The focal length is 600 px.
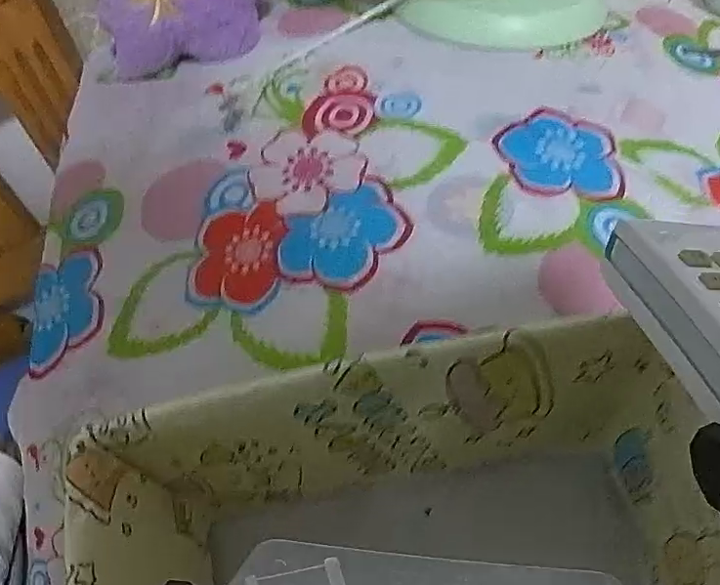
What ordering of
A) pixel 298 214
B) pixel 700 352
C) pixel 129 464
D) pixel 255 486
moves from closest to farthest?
pixel 700 352 → pixel 129 464 → pixel 255 486 → pixel 298 214

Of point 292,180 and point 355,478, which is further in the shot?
point 292,180

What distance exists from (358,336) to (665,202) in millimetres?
194

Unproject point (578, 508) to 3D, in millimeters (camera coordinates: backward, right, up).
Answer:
(-214, 87, -83)

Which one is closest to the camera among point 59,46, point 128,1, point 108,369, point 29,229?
point 108,369

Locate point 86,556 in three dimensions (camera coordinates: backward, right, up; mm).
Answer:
(-144, -79, -69)

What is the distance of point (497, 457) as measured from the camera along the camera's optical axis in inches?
8.14

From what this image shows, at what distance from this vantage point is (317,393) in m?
0.17

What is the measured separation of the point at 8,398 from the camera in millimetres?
625

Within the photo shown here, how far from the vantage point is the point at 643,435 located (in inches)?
7.53

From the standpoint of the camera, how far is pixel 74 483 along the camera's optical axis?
0.504ft

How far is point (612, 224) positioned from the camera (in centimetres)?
30.7

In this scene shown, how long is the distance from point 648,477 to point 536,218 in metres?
0.16

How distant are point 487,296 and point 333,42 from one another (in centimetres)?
26.1

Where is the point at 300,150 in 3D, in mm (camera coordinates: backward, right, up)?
(-366, -37, 89)

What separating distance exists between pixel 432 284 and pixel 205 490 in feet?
0.49

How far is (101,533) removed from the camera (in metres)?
0.15

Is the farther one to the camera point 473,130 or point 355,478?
point 473,130

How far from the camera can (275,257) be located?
1.046 ft

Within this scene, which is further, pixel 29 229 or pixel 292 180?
pixel 29 229

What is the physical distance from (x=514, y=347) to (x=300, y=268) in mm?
169

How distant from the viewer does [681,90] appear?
1.230ft

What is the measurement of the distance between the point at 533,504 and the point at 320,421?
0.10 metres
